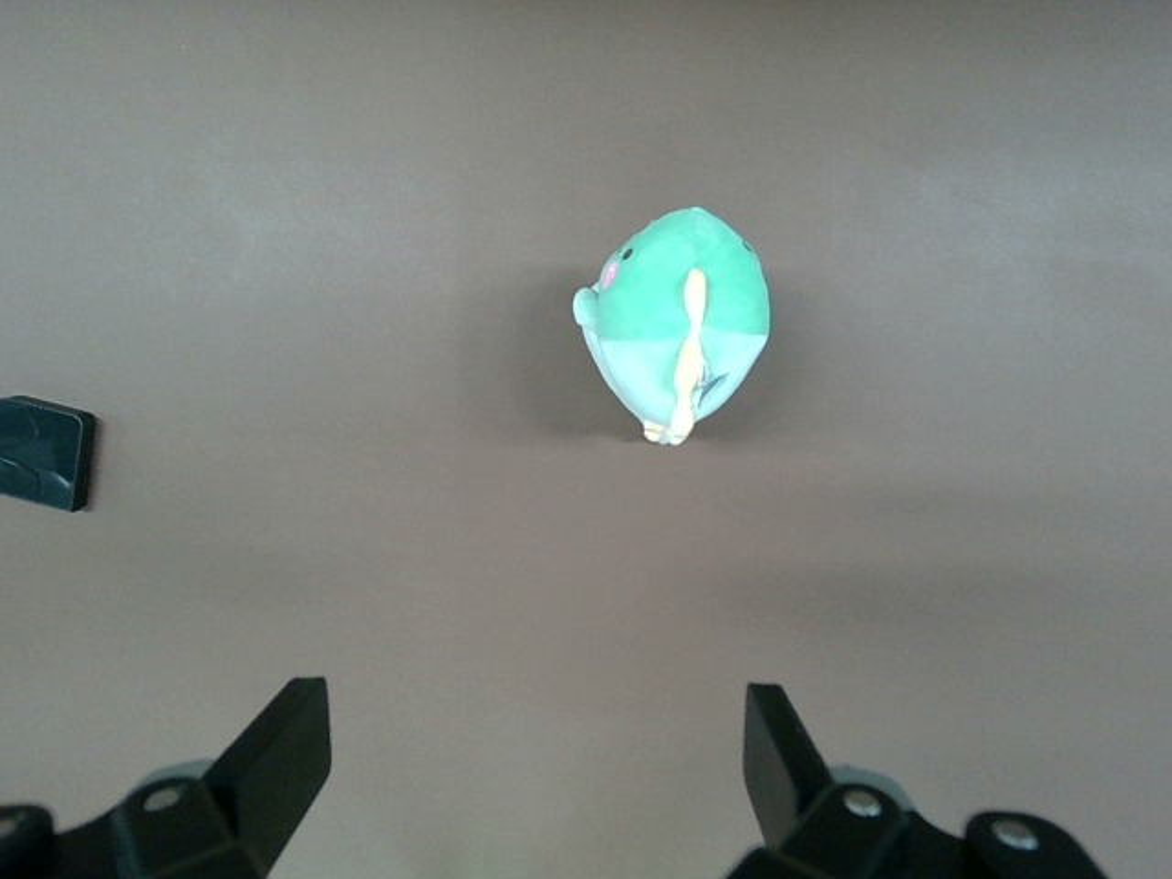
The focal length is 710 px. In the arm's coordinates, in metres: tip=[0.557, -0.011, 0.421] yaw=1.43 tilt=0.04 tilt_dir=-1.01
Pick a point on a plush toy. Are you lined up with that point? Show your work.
Plush toy: at (672, 319)
Where the gripper would land: (586, 443)
Offset right in the image ≈ 0.052 m
Offset up in the image ≈ 0.093 m
Image right, in the arm's axes = (cos(yaw), sin(yaw)) = (cos(1.43), sin(1.43)) = (0.140, 0.990)
Image up, in the arm's axes = (-sin(yaw), cos(yaw)) = (-0.990, 0.140)
Move = offset right × image right + offset up × image up = 0.052 × (0.140, 0.990) + 0.093 × (-0.990, 0.140) = (-0.085, 0.065) m
Goal = tip + move = (0.557, -0.011) + (-0.085, 0.065) = (0.472, 0.054) m
Length of the move = √((-0.085)² + 0.065²) = 0.107 m
Lined up (within 0.02 m)? 0.107 ≥ 0.02, so no
